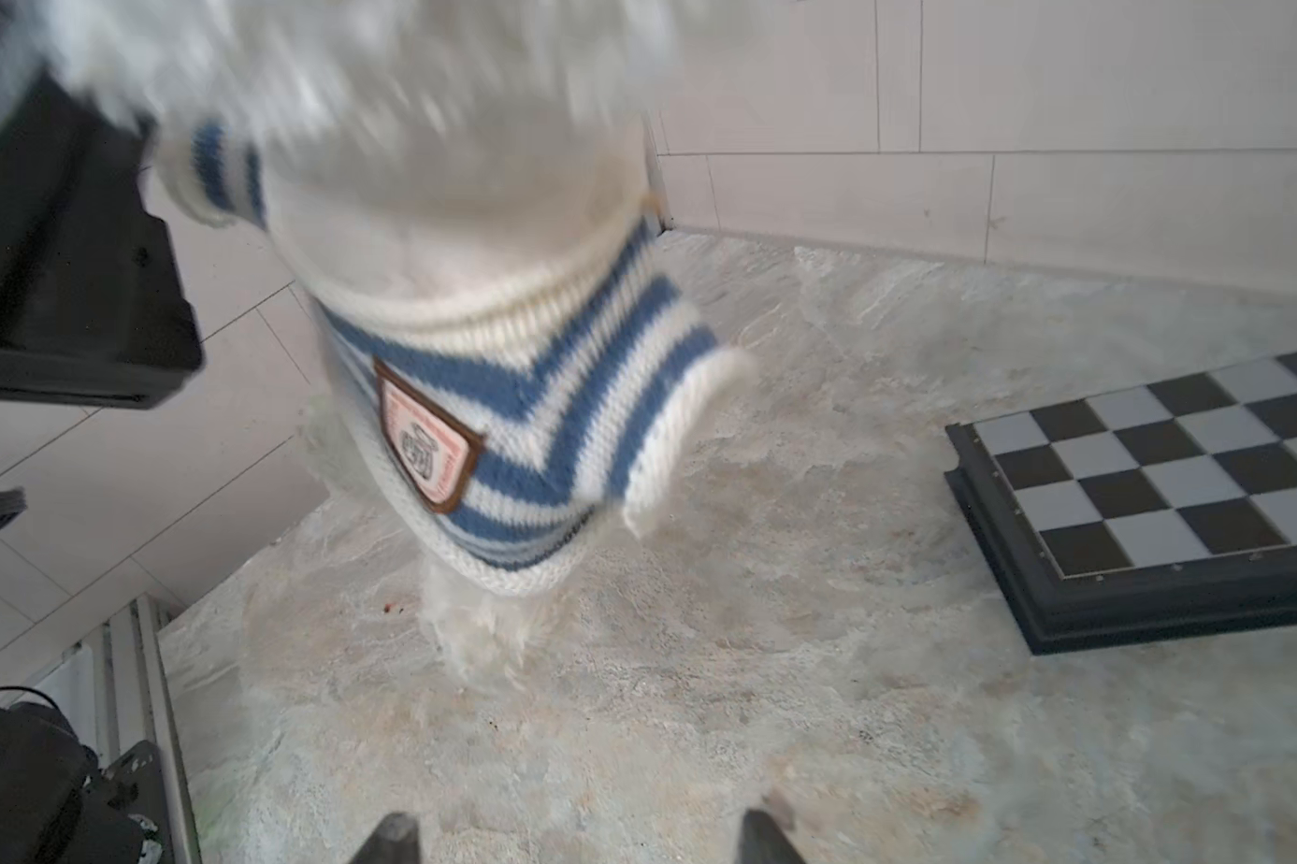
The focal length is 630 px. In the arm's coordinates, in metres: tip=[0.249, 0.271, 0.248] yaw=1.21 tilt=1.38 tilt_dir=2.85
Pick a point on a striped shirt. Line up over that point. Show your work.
Striped shirt: at (524, 390)
Going straight down, the gripper lands: below the image
Error right in the image ≈ 0.006 m
Error up in the image ≈ 0.062 m
Image right, in the arm's axes = (cos(yaw), sin(yaw)) = (cos(1.21), sin(1.21)) = (0.353, 0.936)
Image up, in the arm's axes = (-sin(yaw), cos(yaw)) = (-0.936, 0.353)
Move = error right × image right + error up × image up = 0.006 × (0.353, 0.936) + 0.062 × (-0.936, 0.353) = (-0.056, 0.028) m
New position = tip + move = (0.249, 0.271) + (-0.056, 0.028) = (0.193, 0.299) m
Distance to move = √((-0.056)² + 0.028²) = 0.063 m
Lined up already (within 0.02 m)? 0.063 ≥ 0.02, so no
